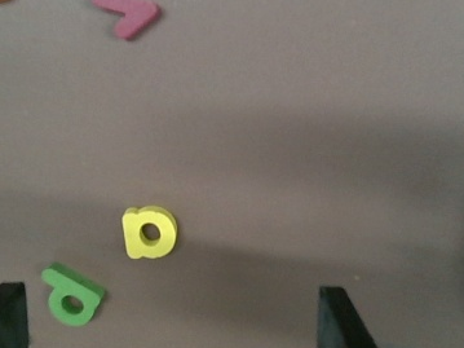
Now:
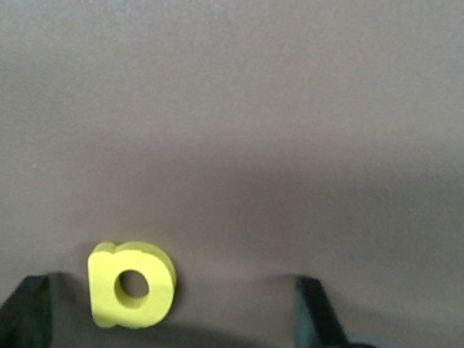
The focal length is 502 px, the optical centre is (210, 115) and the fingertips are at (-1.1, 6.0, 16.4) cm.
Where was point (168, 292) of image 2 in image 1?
[173, 236]
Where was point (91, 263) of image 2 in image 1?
[123, 220]
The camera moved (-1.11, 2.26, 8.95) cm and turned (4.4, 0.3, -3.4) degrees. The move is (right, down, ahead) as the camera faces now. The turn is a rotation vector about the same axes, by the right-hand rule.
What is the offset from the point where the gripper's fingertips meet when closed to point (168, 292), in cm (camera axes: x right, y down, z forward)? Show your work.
In image 1: (173, 236)
Lens distortion: small, but the shift is too small to rely on once the turn is undone
Depth ≈ 14.7 cm
Right of the camera = (x - centre x) × depth / focal length = (168 - 210) × 14.7 / 502 = -1.2 cm
Down from the camera = (y - centre y) × depth / focal length = (292 - 115) × 14.7 / 502 = 5.2 cm
From the fingertips = (right, down, depth) - fingertips = (-1.2, 5.2, 14.7) - (-1.1, 6.0, 16.4) = (-0.1, -0.8, -1.7) cm
Would closing now pinch that exact spot? yes
